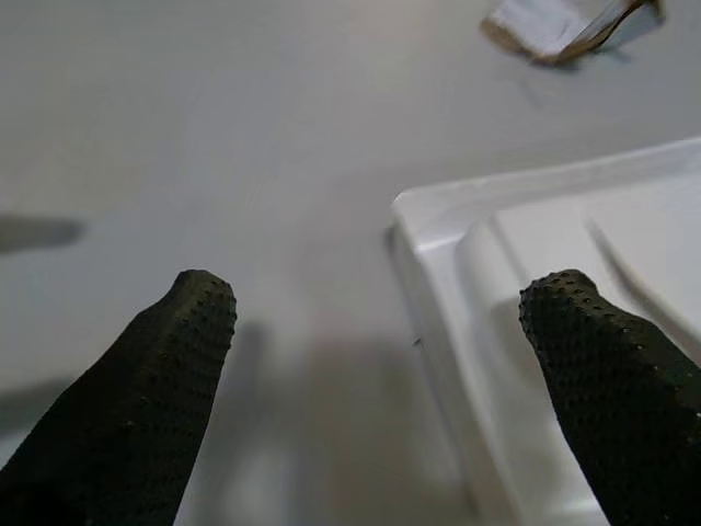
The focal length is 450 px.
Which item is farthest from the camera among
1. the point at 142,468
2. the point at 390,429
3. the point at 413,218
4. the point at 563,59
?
the point at 563,59

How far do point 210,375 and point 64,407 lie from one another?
0.093ft

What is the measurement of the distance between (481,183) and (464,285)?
1.91 inches

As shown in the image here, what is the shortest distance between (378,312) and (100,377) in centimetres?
11.0

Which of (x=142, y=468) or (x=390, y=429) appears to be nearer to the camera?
(x=142, y=468)

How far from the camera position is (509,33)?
25.8 centimetres

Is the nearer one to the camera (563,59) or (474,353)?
(474,353)

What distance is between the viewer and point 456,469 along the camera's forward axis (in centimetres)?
13.2

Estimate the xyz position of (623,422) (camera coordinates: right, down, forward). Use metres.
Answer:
(0.041, 0.025, 0.067)

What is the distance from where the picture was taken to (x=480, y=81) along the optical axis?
0.778 ft

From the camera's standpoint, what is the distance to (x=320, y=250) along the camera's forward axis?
18.1 centimetres

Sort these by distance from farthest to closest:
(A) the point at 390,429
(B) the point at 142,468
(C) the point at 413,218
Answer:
(C) the point at 413,218 → (A) the point at 390,429 → (B) the point at 142,468

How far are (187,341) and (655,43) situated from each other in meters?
0.293

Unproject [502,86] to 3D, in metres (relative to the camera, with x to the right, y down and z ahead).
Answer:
(0.079, -0.091, 0.234)

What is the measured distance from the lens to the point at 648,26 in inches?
9.38

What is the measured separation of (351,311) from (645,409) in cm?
11.0

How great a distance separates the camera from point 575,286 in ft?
0.294

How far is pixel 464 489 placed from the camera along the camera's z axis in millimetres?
129

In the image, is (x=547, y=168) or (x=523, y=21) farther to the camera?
(x=523, y=21)

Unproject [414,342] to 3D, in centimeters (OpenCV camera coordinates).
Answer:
(2.2, 2.9, 15.5)

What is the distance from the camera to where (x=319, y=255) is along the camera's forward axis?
17.9 cm

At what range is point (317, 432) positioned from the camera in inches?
5.52

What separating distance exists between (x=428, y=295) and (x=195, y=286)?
95mm
